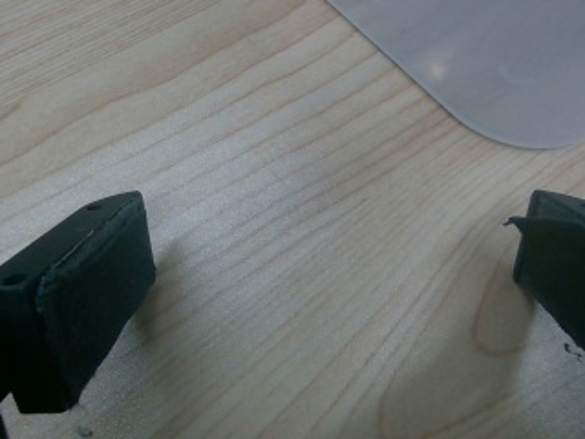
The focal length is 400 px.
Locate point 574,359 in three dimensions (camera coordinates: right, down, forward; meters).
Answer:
(0.067, 0.033, 0.090)

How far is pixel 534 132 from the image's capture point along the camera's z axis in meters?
0.114

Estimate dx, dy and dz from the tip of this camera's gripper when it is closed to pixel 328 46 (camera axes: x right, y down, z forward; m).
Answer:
(-0.003, -0.057, 0.015)

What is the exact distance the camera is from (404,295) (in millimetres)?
96

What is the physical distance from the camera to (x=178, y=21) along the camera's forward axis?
5.13 inches

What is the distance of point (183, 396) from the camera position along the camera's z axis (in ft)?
0.290

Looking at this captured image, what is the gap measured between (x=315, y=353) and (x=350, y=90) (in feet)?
0.252

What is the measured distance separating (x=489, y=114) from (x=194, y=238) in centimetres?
9.2

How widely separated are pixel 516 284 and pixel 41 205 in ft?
0.407

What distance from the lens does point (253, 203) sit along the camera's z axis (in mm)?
106

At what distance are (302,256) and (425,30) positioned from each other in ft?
0.288

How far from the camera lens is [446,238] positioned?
0.102 metres

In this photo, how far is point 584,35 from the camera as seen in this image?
0.420 feet

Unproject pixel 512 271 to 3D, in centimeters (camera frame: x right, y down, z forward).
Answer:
(5.6, 1.3, 9.9)

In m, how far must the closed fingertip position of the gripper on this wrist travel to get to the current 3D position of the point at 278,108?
0.040

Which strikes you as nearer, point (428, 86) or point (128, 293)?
point (128, 293)

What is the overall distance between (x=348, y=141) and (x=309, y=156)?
1.2 centimetres

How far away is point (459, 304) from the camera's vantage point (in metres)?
0.095

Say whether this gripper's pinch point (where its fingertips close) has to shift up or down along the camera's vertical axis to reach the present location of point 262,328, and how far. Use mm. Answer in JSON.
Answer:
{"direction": "down", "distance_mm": 24}

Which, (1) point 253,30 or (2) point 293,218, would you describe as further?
(1) point 253,30

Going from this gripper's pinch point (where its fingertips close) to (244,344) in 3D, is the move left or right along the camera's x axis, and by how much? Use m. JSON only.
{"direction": "left", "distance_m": 0.025}

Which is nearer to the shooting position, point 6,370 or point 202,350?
point 6,370

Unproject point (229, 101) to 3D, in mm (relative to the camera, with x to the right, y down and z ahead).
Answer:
(-19, -35, 118)

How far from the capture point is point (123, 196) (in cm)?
8.6

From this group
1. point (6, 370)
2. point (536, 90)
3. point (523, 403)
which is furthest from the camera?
point (536, 90)

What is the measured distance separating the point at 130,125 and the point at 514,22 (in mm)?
128

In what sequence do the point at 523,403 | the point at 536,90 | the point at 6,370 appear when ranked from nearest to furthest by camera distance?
the point at 6,370 < the point at 523,403 < the point at 536,90
